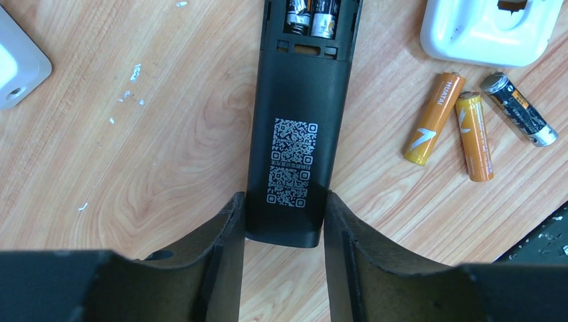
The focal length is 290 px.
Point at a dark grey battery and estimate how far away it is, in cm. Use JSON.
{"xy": [498, 86], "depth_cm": 12.6}
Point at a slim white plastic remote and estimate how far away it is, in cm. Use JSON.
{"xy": [24, 63], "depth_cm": 11.7}
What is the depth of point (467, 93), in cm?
13.2
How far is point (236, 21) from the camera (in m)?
0.127
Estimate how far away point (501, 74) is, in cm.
12.6
